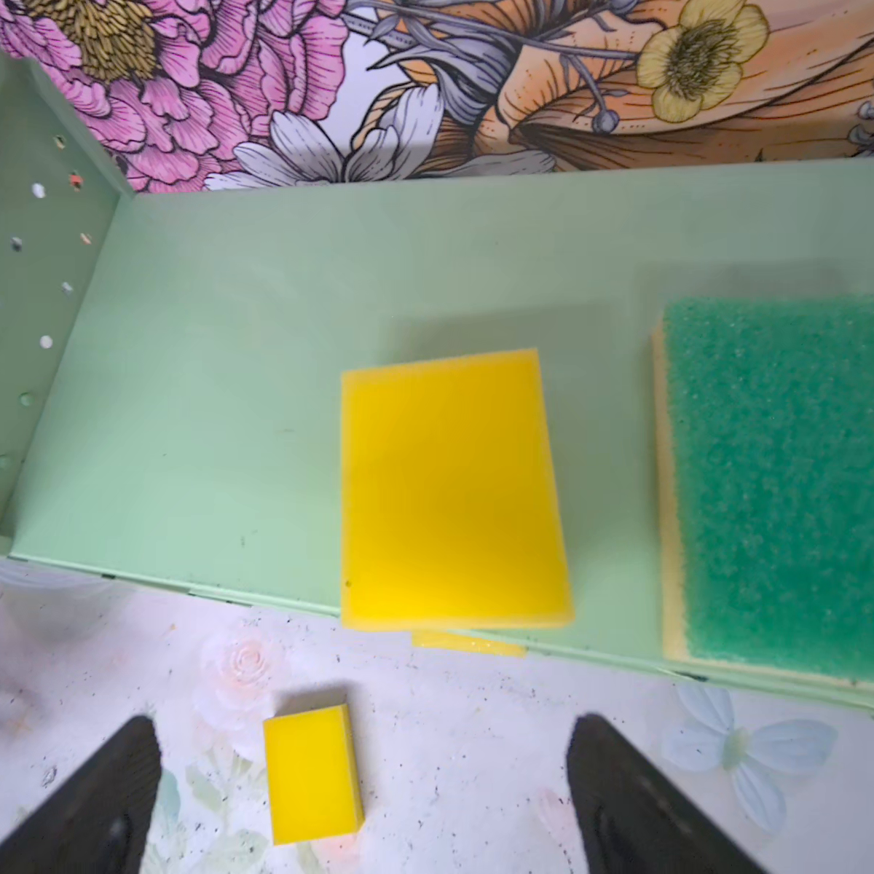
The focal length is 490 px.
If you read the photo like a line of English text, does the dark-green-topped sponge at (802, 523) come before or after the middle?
after
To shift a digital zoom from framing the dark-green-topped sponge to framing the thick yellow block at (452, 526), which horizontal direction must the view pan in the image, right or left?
left
